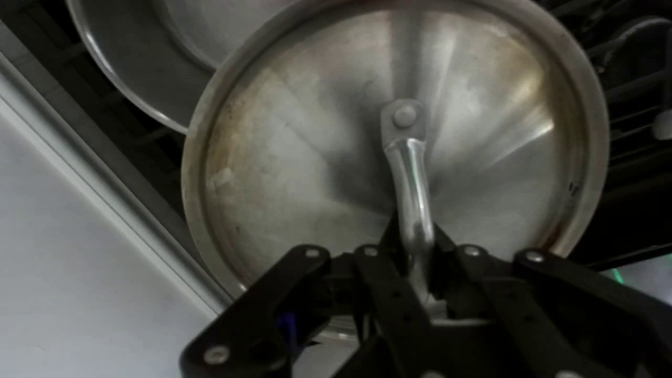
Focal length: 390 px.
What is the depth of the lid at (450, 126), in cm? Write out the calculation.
True size ≈ 17.5 cm
Endpoints: (184, 158), (605, 108)
Size in pixels = √((605 - 184)² + (158 - 108)²) = 424 px
Depth = focal length · true size / size in pixels = 390 · 17.5 / 424 = 16.1 cm
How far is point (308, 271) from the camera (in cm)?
11.5
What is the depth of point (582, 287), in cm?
10.6
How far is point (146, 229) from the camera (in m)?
0.521
